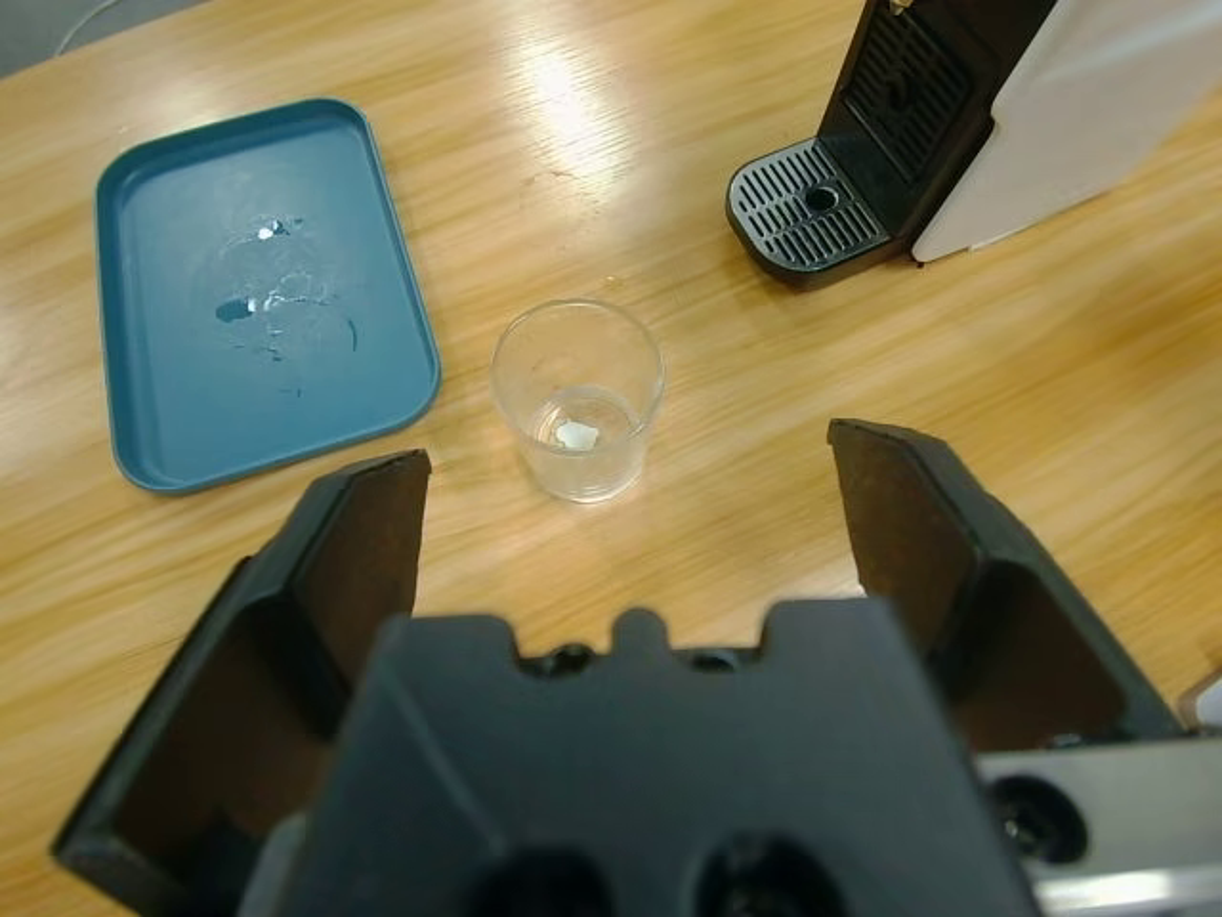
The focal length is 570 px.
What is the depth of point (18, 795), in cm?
25.2
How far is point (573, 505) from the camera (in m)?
0.30
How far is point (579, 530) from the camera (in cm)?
29.7
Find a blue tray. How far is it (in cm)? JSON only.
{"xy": [270, 335], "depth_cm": 32.0}
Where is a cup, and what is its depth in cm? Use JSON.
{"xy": [579, 371], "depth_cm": 29.9}
